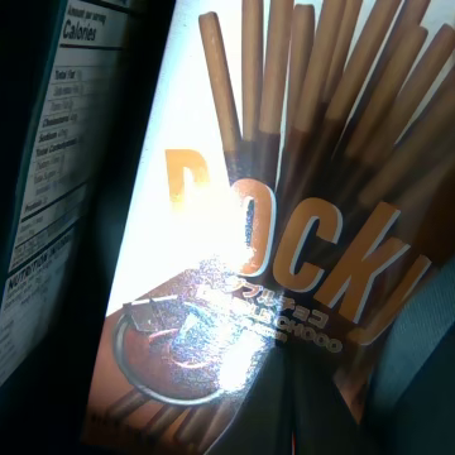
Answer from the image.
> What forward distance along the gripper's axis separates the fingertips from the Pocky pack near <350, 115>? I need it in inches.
0.3 in
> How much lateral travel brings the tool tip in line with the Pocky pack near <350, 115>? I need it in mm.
12 mm right
